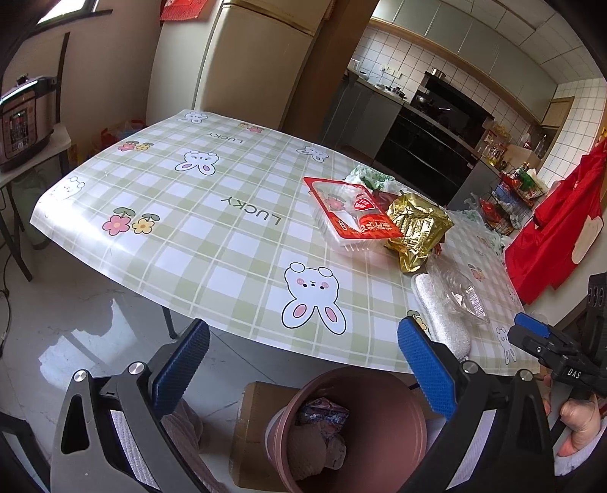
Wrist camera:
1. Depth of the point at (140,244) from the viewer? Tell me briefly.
The distance between the lens and the point at (140,244) is 22.5 cm.
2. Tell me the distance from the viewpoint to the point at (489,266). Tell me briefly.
The depth of the point at (489,266) is 54.6 cm.
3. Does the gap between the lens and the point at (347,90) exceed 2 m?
No.
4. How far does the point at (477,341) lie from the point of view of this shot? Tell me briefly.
Seen from the camera, the point at (477,341) lies at a depth of 30.4 cm.
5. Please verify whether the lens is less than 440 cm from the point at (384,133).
Yes.
